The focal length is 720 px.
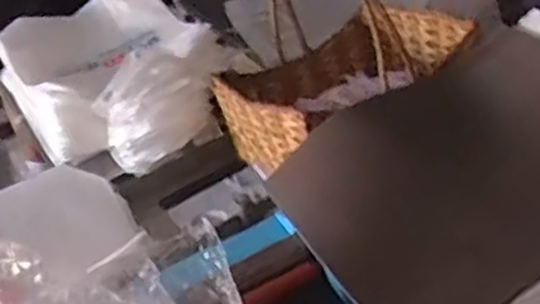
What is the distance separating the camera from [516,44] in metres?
0.94

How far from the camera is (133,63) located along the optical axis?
116.8cm

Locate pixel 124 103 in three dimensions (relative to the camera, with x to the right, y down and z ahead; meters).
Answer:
(-0.226, -0.077, 1.145)

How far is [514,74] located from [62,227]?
0.70 m

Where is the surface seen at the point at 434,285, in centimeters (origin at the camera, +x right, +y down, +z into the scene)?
(16.5, 13.4, 71.3)

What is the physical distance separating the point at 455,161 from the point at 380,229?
0.24 meters

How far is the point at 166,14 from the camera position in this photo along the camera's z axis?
152.2 cm

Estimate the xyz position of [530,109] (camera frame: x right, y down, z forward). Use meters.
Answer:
(0.347, -0.056, 0.927)

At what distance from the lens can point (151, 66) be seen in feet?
3.88

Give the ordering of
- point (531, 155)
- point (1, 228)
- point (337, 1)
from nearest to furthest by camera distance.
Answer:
point (531, 155) < point (1, 228) < point (337, 1)

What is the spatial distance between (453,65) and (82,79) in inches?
31.03

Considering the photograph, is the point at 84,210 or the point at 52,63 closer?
the point at 84,210

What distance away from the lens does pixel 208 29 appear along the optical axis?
1.27 metres

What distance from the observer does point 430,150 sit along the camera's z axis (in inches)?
37.44

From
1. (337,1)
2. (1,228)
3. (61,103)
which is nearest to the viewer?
(1,228)

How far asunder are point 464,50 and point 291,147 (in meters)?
0.27

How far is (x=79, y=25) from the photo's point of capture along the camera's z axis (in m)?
1.53

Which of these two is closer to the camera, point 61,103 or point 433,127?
point 433,127

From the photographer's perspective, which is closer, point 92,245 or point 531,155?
point 531,155

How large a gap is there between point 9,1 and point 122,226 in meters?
1.15

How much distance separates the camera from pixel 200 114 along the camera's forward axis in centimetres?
124.0

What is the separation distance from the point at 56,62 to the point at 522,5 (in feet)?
3.22

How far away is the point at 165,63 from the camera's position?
46.74 inches
